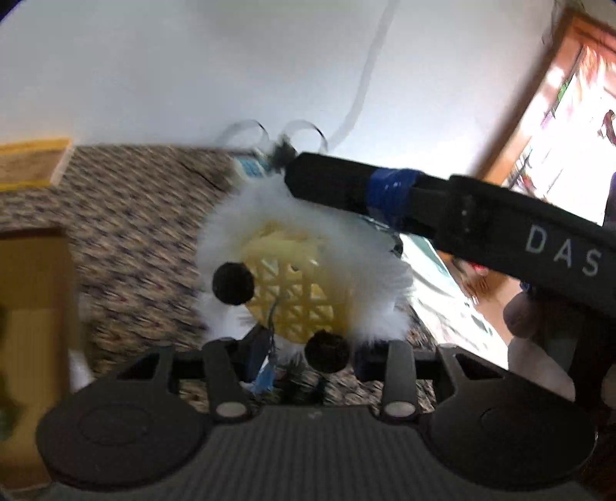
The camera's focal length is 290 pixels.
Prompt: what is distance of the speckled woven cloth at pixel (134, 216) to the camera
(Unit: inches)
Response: 14.5

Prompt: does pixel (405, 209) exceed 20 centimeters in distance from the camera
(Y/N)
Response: N

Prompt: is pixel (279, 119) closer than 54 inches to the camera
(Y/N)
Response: Y

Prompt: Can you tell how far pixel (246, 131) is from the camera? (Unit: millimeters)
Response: 640

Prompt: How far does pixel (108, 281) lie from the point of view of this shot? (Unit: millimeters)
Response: 276

